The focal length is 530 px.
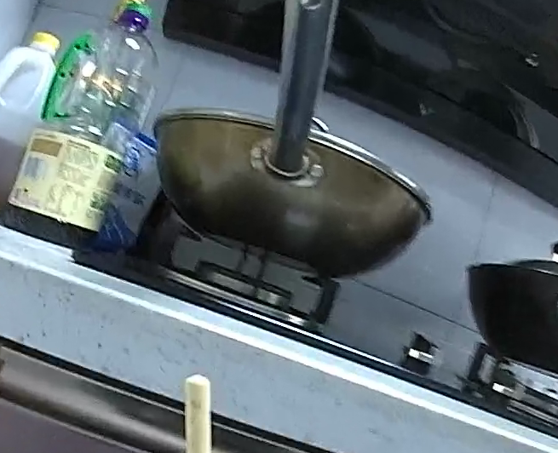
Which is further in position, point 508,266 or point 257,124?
point 508,266

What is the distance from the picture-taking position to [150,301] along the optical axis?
0.28m

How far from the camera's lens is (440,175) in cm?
91.5

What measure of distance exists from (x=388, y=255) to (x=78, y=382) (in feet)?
1.30

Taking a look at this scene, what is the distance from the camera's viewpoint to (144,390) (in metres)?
0.27

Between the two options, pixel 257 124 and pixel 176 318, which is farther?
pixel 257 124

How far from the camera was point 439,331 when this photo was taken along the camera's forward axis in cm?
89.8

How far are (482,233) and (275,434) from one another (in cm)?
75.9

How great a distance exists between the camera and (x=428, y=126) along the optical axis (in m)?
0.86

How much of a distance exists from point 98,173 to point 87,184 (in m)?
0.02

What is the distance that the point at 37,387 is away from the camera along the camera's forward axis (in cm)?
25.9

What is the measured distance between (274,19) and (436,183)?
393mm

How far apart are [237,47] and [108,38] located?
33.1cm

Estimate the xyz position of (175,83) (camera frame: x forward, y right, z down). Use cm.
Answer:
(86.0, -16.6, -24.9)

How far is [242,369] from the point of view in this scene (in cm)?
26.9

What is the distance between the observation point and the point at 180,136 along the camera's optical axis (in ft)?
1.68

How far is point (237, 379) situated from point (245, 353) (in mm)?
15

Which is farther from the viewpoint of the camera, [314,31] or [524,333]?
[524,333]

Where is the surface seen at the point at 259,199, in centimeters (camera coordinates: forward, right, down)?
(49.6, -1.8, -2.5)

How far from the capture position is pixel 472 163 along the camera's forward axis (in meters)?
0.93

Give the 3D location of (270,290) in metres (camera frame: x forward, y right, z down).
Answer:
(0.583, -0.009, 0.072)

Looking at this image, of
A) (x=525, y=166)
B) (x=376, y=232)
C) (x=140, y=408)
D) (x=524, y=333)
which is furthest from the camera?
(x=525, y=166)

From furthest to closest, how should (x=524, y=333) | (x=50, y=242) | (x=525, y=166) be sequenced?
(x=525, y=166) > (x=524, y=333) > (x=50, y=242)
